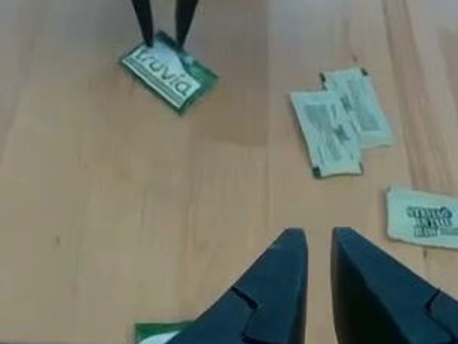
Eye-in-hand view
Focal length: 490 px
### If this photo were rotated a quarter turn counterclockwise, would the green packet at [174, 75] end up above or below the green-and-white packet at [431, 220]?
below

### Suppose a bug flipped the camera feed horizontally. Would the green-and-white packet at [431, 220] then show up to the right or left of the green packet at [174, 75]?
left

